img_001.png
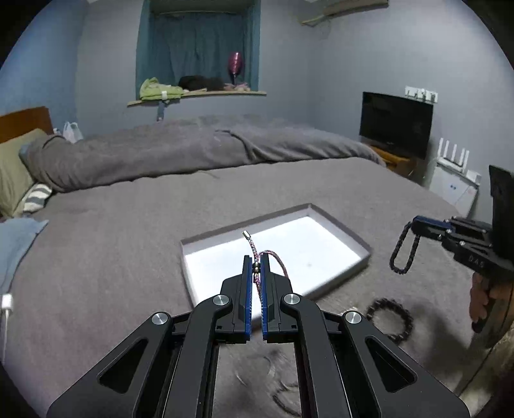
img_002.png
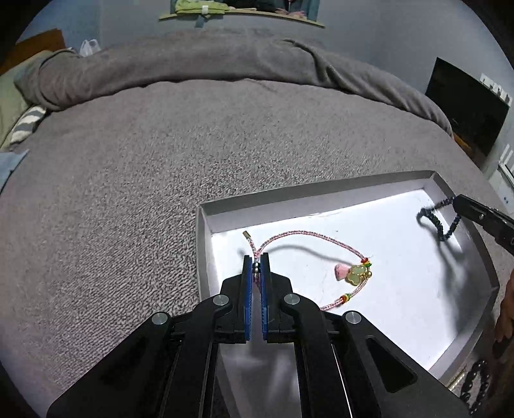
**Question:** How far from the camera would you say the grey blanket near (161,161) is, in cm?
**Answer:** 20.1 cm

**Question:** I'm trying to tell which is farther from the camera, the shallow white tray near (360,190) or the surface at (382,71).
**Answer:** the surface at (382,71)

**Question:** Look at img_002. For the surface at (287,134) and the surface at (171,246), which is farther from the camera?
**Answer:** the surface at (287,134)

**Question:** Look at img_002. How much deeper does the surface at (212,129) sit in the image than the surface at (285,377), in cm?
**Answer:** 15.9 cm

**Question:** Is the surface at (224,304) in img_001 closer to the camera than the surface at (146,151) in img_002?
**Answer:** yes

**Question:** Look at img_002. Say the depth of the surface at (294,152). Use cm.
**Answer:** 22.9 cm

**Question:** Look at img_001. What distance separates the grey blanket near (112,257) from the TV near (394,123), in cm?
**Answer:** 184.5 cm

